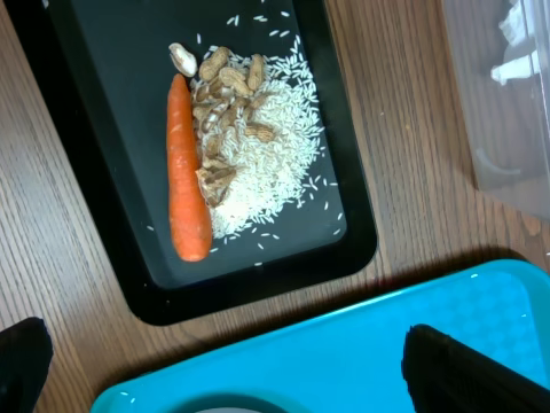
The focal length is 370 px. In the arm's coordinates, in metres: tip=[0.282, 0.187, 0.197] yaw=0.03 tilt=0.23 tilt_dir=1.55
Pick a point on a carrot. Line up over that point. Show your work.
Carrot: at (189, 218)
Going straight down, the gripper lands at: (225, 199)
Error right in the picture ~ -0.025 m
Error up in the picture ~ -0.013 m
Picture right, in the arm's axes = (cos(yaw), sin(yaw)) = (cos(0.03), sin(0.03)) = (1.000, 0.030)
Picture up, in the arm's axes = (-sin(yaw), cos(yaw)) = (-0.030, 1.000)
Move = error right * picture right + error up * picture up = -0.025 * (1.000, 0.030) + (-0.013) * (-0.030, 1.000) = (-0.025, -0.014) m
Target = tip + move = (0.282, 0.187) + (-0.025, -0.014) = (0.257, 0.173) m
Length of the move = sqrt((-0.025)**2 + (-0.014)**2) = 0.029 m
Already lined up (within 0.02 m)? 0.029 >= 0.02, so no
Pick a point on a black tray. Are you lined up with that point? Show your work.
Black tray: at (110, 127)
Going straight down, the gripper lands at: (225, 199)
Error right in the picture ~ -0.087 m
Error up in the picture ~ 0.050 m
Picture right, in the arm's axes = (cos(yaw), sin(yaw)) = (cos(0.03), sin(0.03)) = (1.000, 0.030)
Picture up, in the arm's axes = (-sin(yaw), cos(yaw)) = (-0.030, 1.000)
Move = error right * picture right + error up * picture up = -0.087 * (1.000, 0.030) + 0.050 * (-0.030, 1.000) = (-0.088, 0.047) m
Target = tip + move = (0.282, 0.187) + (-0.088, 0.047) = (0.194, 0.234) m
Length of the move = sqrt((-0.088)**2 + 0.047**2) = 0.100 m
Lined up (within 0.02 m)? 0.100 >= 0.02, so no
